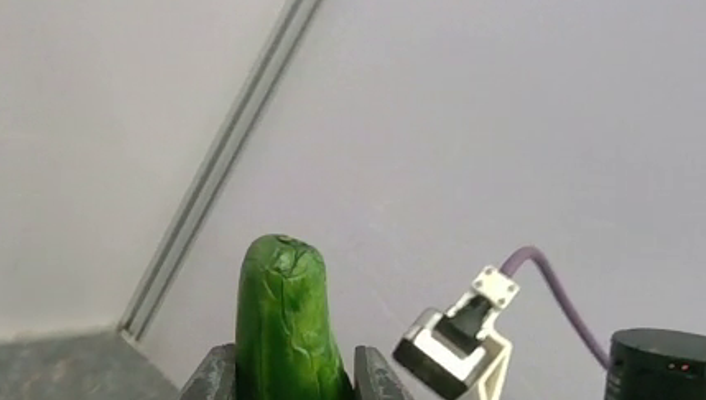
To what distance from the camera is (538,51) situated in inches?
28.65

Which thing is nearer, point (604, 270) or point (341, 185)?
point (604, 270)

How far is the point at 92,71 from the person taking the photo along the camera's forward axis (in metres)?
0.69

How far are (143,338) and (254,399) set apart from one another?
0.87 metres

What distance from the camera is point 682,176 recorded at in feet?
2.16

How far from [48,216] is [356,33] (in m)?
0.39

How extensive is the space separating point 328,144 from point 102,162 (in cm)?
25.3

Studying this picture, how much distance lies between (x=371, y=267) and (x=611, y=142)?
27.7 centimetres

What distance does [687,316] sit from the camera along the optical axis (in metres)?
0.65

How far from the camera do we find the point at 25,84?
0.64 meters

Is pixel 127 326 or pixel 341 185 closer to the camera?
pixel 341 185

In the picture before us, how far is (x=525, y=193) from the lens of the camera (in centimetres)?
72.4

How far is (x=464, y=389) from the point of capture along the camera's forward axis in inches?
13.44

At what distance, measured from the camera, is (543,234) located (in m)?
0.71

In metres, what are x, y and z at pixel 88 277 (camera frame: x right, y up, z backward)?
(-0.322, -0.094, -0.840)

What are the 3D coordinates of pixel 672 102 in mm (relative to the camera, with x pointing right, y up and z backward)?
(285, 85, -667)

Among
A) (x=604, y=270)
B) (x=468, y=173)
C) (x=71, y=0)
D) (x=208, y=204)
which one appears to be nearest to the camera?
(x=71, y=0)

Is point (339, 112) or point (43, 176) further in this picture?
point (339, 112)

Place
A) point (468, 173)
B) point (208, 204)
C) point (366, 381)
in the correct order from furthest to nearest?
1. point (208, 204)
2. point (468, 173)
3. point (366, 381)

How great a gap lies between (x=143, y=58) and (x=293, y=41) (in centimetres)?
19.2

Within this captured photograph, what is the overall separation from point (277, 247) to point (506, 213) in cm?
62.8

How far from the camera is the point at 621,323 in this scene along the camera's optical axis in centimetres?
67.2

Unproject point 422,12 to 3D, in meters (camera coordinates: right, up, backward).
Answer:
(0.072, 0.198, -0.789)
